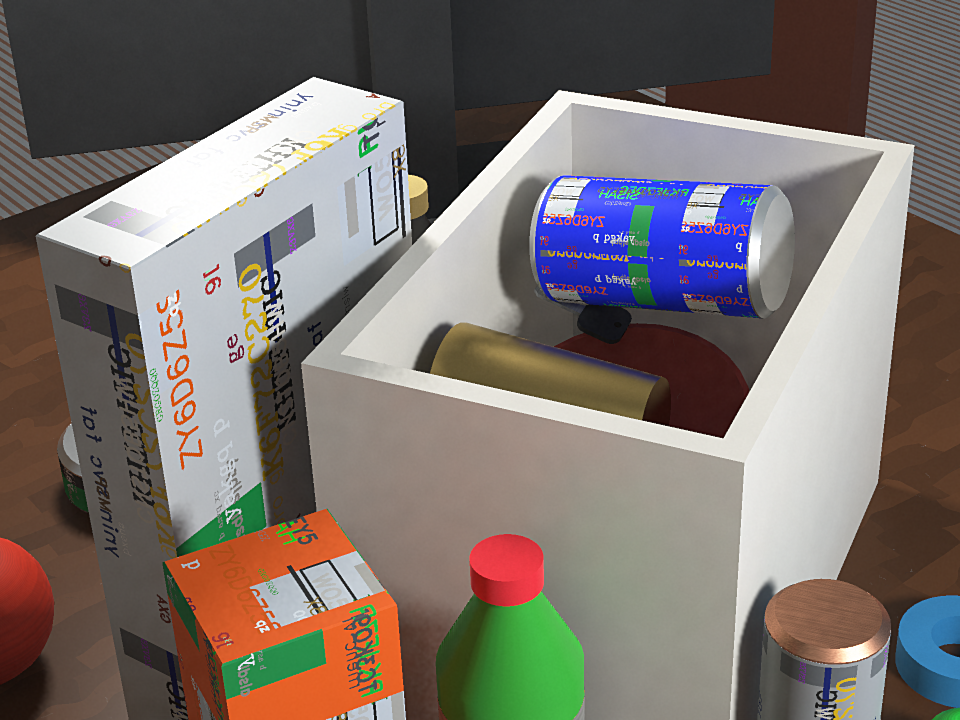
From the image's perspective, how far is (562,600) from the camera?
0.792 metres

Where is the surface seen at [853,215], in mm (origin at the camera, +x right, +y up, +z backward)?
(182, 71, -877)

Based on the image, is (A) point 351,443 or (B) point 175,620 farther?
(A) point 351,443

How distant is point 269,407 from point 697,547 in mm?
215

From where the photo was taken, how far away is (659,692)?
0.797m

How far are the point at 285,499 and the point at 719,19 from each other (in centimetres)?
61.3

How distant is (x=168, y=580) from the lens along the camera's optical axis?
2.327 ft

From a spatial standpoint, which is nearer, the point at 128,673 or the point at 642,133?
the point at 128,673

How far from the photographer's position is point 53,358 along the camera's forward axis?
120.3 cm

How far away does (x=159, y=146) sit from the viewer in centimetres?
356.6

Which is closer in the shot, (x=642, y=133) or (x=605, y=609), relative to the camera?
(x=605, y=609)

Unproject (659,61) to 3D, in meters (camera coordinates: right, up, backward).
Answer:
(0.132, 0.220, -1.325)

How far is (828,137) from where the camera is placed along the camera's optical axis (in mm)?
950

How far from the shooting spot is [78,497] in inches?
41.36

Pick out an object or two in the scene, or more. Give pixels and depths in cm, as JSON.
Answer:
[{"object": "key", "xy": [596, 319], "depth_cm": 94.5}, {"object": "box", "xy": [214, 340], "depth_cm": 78.5}]

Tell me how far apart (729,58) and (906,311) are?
24.7 centimetres

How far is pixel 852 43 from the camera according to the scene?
2.051m

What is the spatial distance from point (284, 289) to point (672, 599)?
223mm
